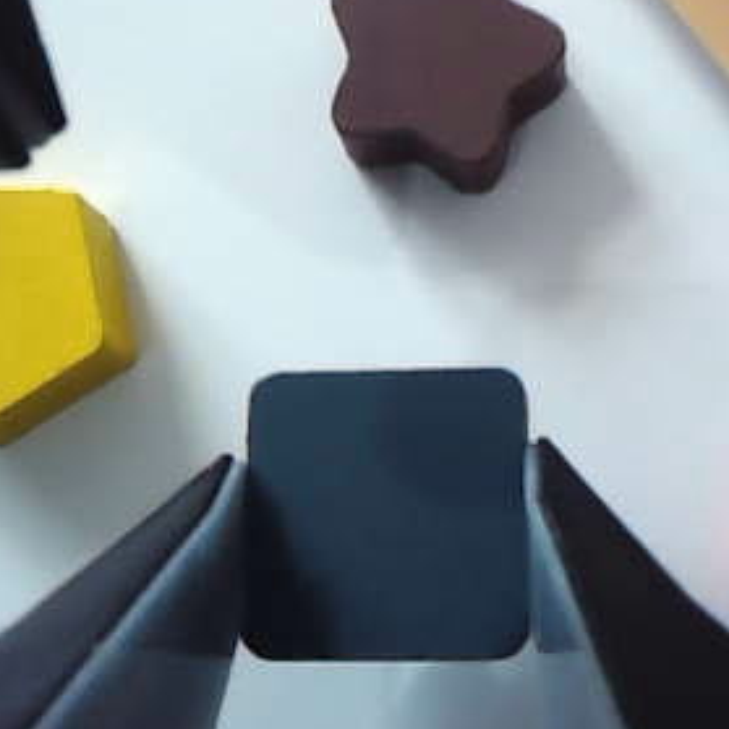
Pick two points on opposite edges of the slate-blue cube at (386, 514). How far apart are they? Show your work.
Physical size ≈ 2.7 cm
Edge pixels: (386, 372), (386, 662)
Apparent size = 662 − 372 = 290 px
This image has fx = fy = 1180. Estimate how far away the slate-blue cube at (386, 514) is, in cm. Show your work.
Depth = focal length × physical size ÷ apparent size = 1180 × 2.7 ÷ 290 = 11.0 cm
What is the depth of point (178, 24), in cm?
18.3
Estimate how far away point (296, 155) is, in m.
0.177
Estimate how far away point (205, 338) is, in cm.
17.2
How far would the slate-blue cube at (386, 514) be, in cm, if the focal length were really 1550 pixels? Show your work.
Depth = focal length × physical size ÷ apparent size = 1550 × 2.7 ÷ 290 = 14.4 cm
